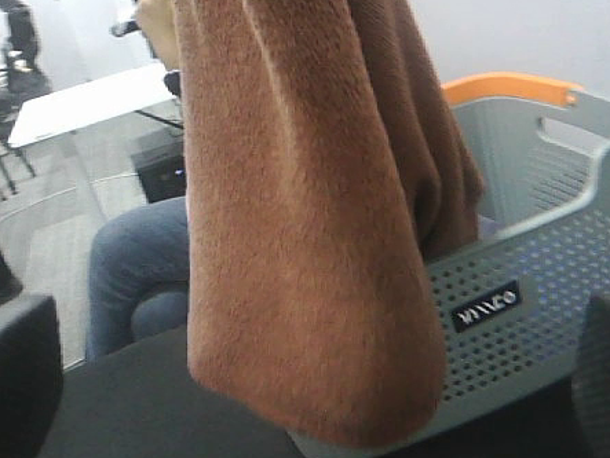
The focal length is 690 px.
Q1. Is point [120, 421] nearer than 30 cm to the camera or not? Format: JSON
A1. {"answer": false}

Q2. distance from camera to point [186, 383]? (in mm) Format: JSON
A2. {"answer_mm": 595}

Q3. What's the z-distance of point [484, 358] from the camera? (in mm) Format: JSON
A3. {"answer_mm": 451}

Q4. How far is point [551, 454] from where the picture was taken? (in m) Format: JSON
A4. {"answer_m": 0.442}

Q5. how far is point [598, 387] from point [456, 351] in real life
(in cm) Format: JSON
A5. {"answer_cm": 34.6}

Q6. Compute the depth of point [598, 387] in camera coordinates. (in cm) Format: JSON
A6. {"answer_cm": 10.4}

